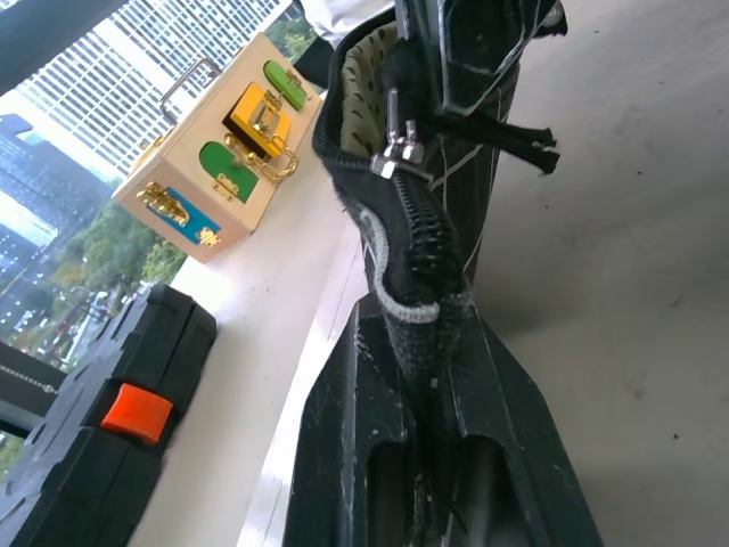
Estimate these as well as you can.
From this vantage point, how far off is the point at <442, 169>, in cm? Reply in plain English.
That's 10.0cm.
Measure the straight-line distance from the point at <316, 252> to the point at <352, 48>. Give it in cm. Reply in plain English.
The distance is about 23.4cm.
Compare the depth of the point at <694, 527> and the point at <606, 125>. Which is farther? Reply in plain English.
The point at <606, 125> is further.
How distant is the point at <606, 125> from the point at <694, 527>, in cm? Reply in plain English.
The distance is about 17.1cm.
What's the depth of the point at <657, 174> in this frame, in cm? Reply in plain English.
Close to 17.6cm.
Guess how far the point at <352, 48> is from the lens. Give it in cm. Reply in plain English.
Depth: 11.4cm.
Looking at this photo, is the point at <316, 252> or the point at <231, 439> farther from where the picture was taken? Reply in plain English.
The point at <316, 252> is deeper.
